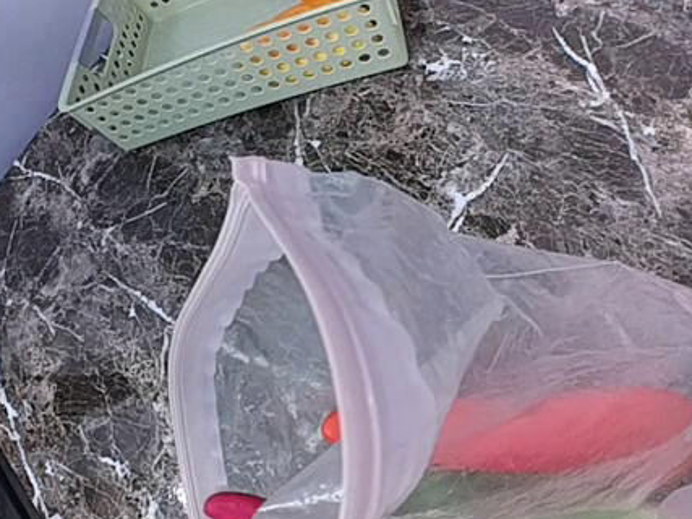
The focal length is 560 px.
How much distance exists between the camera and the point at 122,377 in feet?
1.234

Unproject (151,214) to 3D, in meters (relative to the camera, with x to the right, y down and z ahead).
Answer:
(-0.158, -0.037, 0.434)

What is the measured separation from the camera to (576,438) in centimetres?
23.0

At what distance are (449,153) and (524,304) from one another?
120mm

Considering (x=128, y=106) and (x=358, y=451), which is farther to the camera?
(x=128, y=106)

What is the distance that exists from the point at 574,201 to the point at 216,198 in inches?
10.19

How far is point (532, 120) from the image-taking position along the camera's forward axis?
35.6 cm

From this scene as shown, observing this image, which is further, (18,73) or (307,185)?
(18,73)

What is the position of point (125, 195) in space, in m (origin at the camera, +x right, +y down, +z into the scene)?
(-0.191, -0.057, 0.456)

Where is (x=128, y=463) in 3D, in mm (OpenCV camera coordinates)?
(-148, 141, 344)

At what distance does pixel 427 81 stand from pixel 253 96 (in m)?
0.136

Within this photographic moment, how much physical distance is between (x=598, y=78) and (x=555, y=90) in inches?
1.35

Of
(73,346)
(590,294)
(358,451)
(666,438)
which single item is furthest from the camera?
(73,346)

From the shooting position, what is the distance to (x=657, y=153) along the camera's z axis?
1.041 feet

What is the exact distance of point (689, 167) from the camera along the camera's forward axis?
12.05 inches

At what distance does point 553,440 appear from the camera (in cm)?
22.9

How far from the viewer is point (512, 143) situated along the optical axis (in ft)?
1.162

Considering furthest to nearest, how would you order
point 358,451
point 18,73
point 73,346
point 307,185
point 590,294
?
point 18,73 > point 73,346 > point 590,294 > point 307,185 > point 358,451

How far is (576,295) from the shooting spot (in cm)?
30.0

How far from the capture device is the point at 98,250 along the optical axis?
1.442 feet

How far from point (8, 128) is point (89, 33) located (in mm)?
212

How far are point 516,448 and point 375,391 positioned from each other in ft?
0.576

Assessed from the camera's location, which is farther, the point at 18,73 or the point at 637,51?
the point at 18,73
